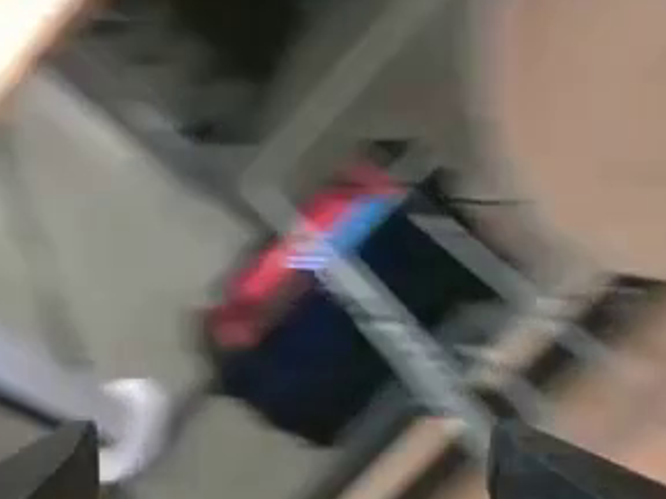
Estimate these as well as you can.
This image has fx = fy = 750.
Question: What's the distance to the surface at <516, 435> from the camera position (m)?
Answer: Somewhere near 0.102 metres.

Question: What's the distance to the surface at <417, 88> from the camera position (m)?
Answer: Somewhere near 1.956 metres.

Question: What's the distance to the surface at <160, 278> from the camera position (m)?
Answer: Somewhere near 2.150 metres.

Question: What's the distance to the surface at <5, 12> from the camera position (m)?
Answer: Somewhere near 1.650 metres.

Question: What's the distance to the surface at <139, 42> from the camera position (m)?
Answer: Somewhere near 2.047 metres.

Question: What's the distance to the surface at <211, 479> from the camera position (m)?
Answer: Somewhere near 1.641 metres.

